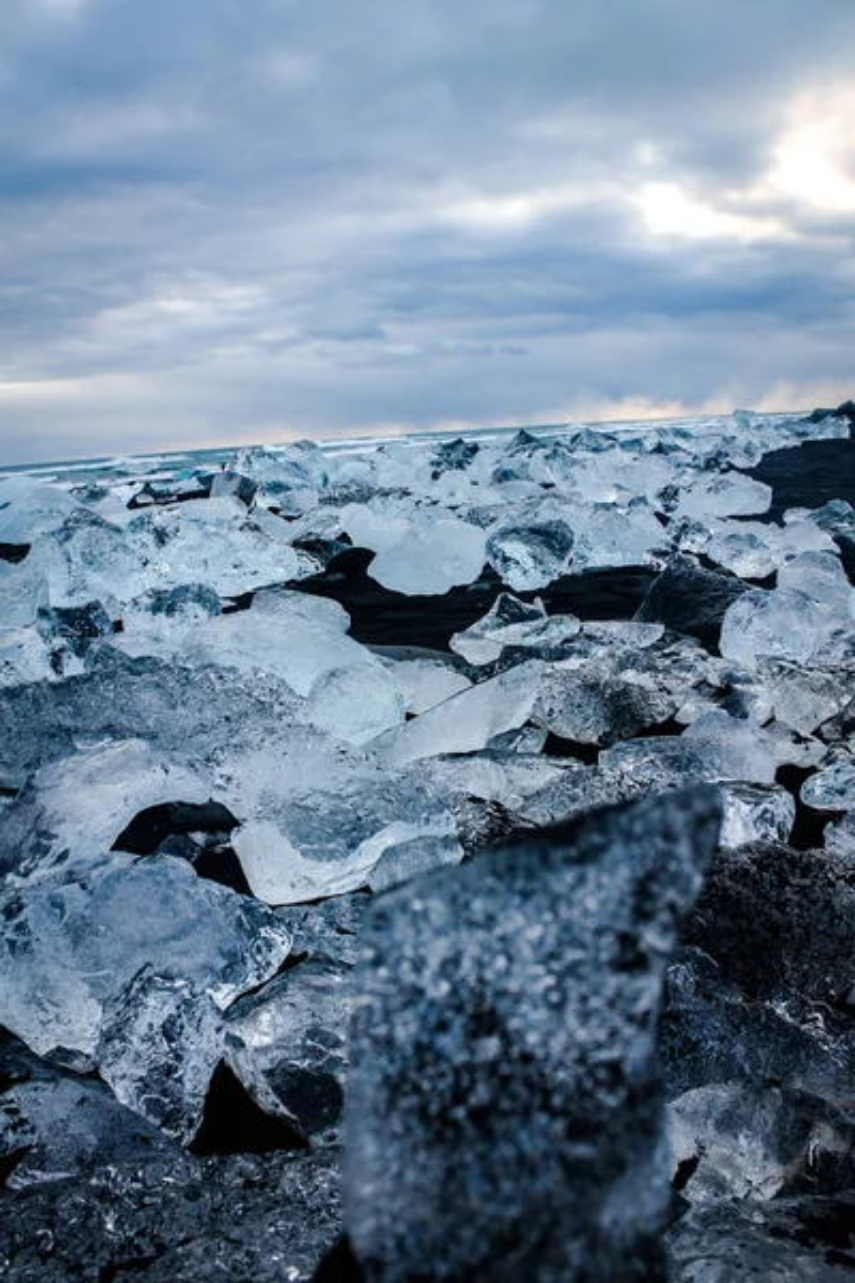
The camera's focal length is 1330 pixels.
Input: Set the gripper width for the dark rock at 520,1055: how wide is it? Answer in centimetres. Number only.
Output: 17.7
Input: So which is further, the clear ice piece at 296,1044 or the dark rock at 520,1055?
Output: clear ice piece
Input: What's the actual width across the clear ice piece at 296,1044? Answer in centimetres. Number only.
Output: 17.7
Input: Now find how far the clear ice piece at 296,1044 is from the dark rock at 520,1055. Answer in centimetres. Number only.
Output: 76.4
